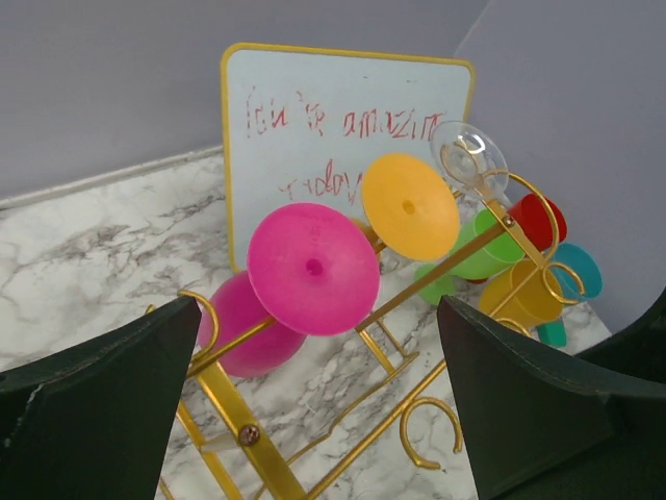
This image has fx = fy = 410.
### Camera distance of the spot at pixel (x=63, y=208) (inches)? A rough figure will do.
about 21 inches

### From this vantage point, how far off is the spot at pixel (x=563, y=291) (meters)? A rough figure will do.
about 0.54 meters

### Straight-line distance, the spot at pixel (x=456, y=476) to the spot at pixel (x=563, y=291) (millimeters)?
about 287 millimeters

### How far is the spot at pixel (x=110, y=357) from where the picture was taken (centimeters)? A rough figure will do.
about 9 centimeters

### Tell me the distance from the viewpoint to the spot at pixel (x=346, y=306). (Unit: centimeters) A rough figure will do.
about 22 centimeters

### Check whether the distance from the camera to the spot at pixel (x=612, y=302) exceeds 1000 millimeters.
nope

